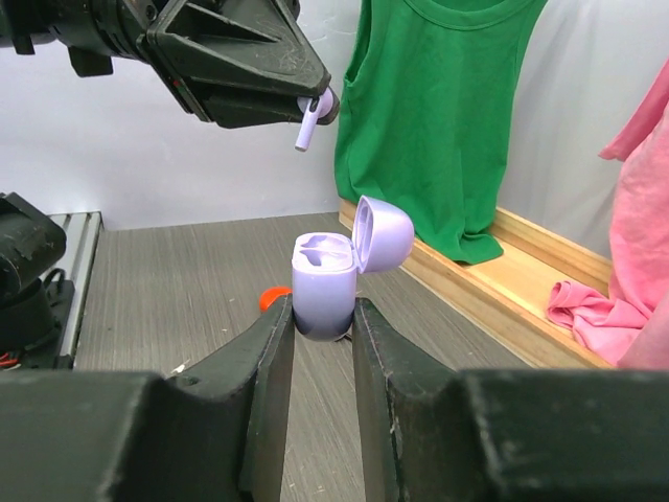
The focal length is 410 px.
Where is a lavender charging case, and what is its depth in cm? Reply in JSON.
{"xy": [328, 260], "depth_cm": 12.8}
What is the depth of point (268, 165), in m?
0.735
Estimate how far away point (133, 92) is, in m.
0.613
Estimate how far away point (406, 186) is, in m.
0.680
